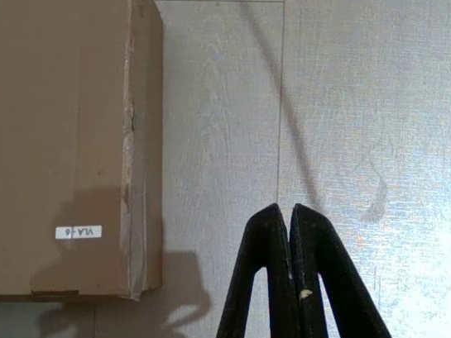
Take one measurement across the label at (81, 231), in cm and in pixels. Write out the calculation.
Physical size ≈ 4.1 cm
Endpoints: (54, 233), (101, 231)
Size in the image = √((101 - 54)² + (233 - 231)²) = 47 px
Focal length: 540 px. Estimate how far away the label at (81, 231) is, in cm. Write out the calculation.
Depth = focal length · physical size / size in the image = 540 · 4.1 / 47 = 47.1 cm
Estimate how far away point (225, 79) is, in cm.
62.7
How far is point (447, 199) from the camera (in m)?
0.61
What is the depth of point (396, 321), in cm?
61.0
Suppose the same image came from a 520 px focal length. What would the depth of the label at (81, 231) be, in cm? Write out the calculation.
Depth = focal length · physical size / size in the image = 520 · 4.1 / 47 = 45.4 cm
